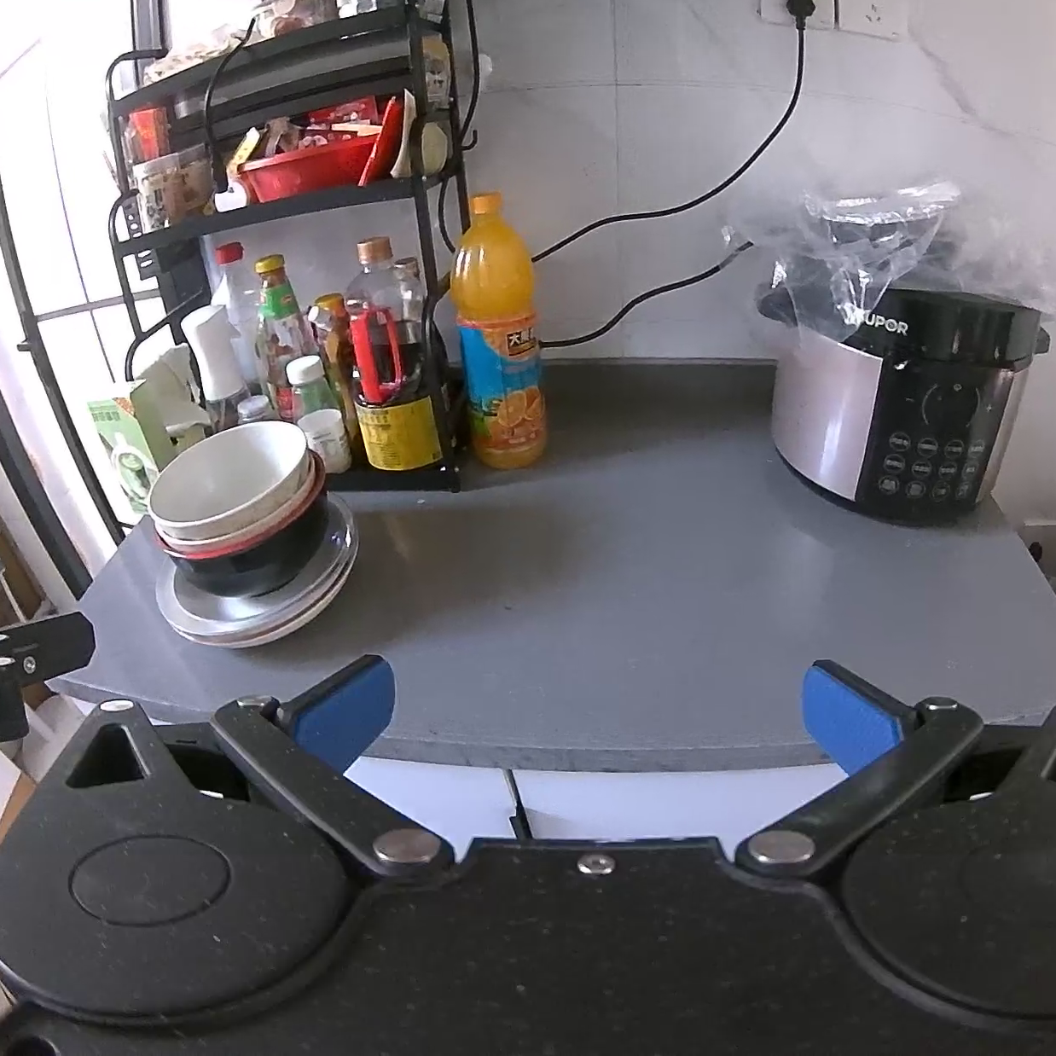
Width-wise, the orange juice bottle at pixel (490,283) comes in at 7.4 centimetres.
The distance from the camera to the rice cooker at pixel (898,414) is 49.5 centimetres.
distance from the rice cooker at pixel (898,414) to the orange juice bottle at pixel (490,283) is roughly 38.5 centimetres
